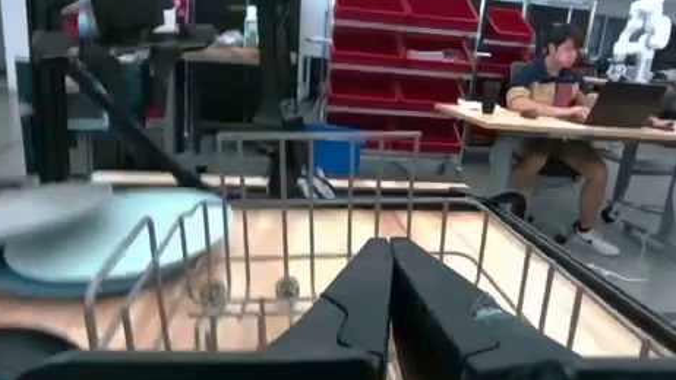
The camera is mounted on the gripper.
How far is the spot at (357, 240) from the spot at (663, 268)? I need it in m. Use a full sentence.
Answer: The actual distance between the spot at (357, 240) and the spot at (663, 268) is close to 2.62 m.
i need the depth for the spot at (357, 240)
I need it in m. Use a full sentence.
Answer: The spot at (357, 240) lies at roughly 0.69 m from the camera.
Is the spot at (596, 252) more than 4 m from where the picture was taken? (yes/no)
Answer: No
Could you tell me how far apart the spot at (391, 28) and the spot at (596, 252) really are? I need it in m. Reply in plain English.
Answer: Straight-line distance, the spot at (391, 28) to the spot at (596, 252): 2.12 m.
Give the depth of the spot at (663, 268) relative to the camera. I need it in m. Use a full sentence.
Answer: The camera sees the spot at (663, 268) at a depth of 2.60 m.
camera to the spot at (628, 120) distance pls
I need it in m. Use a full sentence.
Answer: Relative to the camera, the spot at (628, 120) sits at a depth of 2.40 m.
